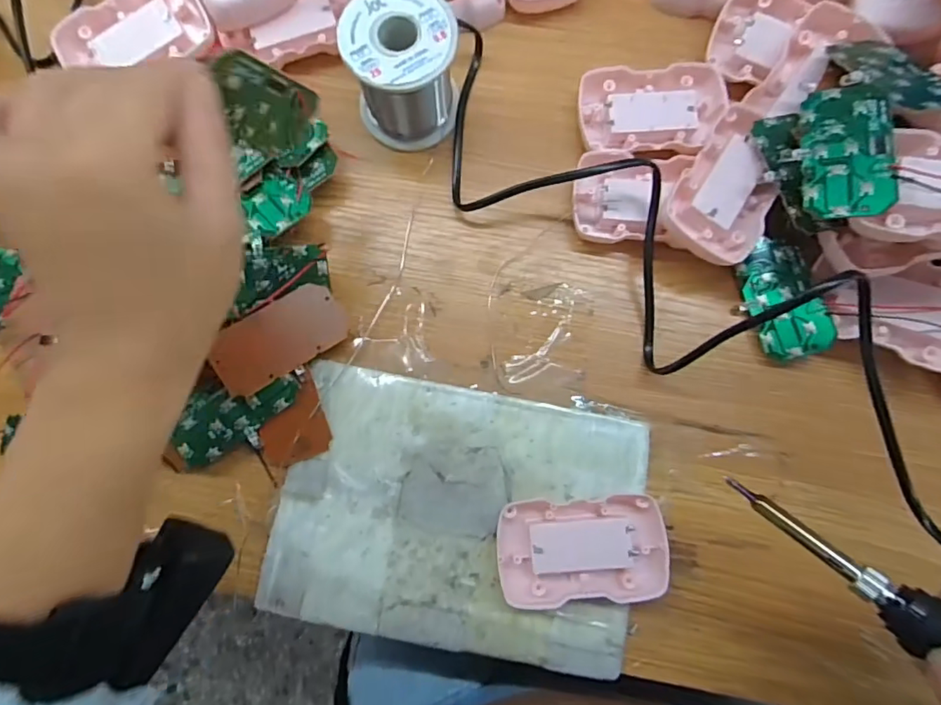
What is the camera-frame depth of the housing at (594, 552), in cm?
29.1
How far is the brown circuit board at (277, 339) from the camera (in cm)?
30.3
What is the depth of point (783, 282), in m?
0.311
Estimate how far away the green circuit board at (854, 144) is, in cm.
26.4
